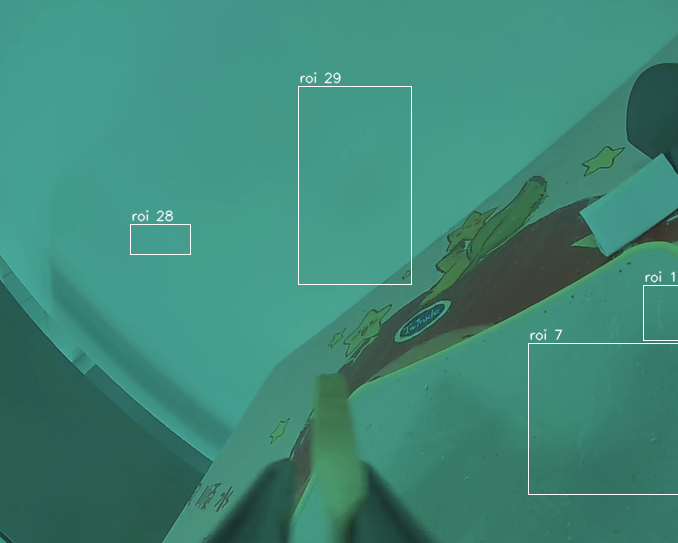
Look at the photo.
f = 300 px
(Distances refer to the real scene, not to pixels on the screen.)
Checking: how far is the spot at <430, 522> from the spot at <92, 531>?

869 mm

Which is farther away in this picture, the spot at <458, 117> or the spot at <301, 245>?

The spot at <301, 245>

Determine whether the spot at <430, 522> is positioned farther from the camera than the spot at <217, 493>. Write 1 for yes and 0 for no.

0

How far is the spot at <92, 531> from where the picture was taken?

428 mm

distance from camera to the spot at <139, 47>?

401 mm

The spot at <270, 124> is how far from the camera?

417 mm

